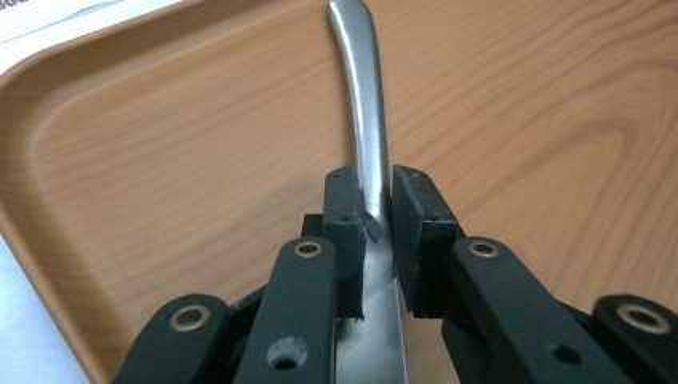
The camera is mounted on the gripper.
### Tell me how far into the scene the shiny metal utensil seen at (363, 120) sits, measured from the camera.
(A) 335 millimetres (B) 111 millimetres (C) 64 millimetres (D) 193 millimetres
(B)

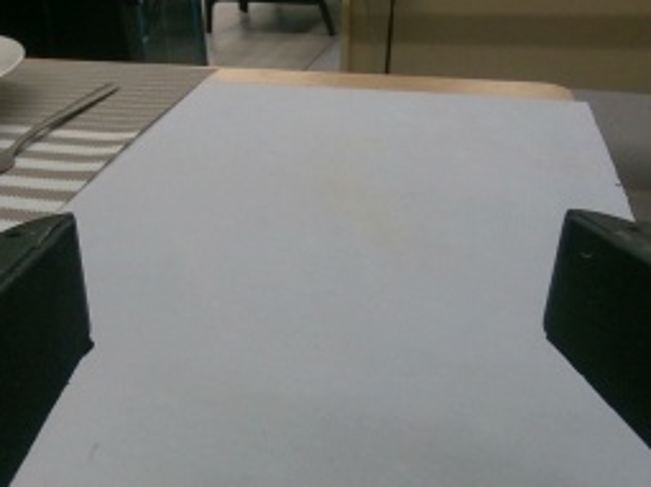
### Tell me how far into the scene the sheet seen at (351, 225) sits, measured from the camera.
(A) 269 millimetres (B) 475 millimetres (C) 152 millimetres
(A)

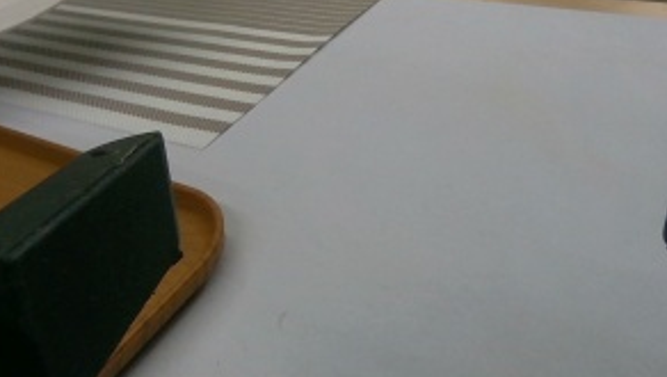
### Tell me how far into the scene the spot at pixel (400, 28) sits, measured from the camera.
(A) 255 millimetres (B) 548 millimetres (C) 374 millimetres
(C)

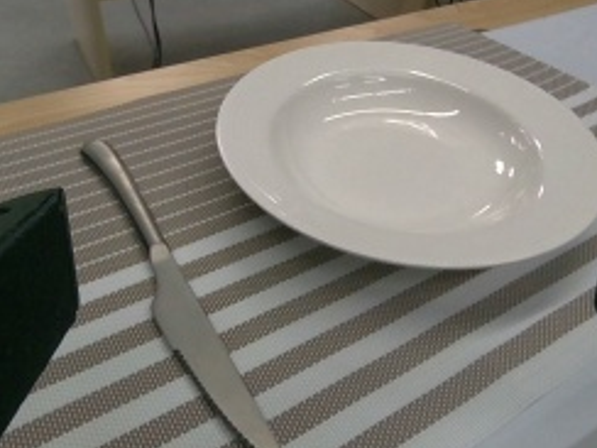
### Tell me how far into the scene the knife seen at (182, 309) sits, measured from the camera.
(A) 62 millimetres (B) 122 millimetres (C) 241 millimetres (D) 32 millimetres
(C)

